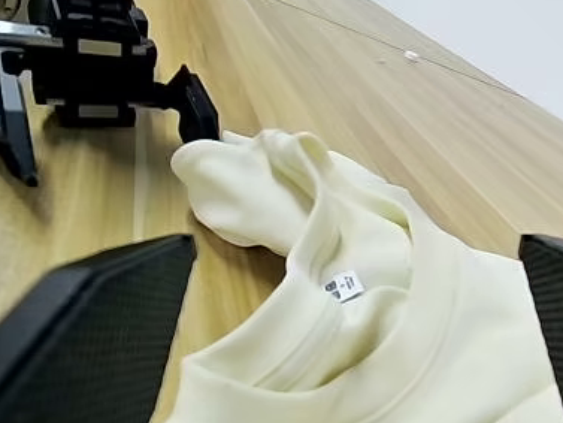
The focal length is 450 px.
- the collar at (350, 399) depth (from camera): 159 mm.
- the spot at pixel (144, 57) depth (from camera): 275 mm.
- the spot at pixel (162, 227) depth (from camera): 241 mm.
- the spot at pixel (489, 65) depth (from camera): 863 mm.
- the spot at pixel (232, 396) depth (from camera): 146 mm.
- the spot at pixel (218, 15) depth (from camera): 605 mm.
